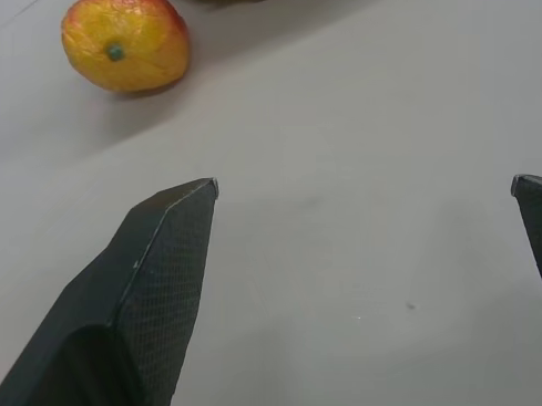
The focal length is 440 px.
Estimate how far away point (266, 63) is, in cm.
22.2
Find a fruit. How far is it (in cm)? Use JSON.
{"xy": [124, 35], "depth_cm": 18.8}
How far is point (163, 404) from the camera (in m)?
0.068
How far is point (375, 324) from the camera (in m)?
0.126
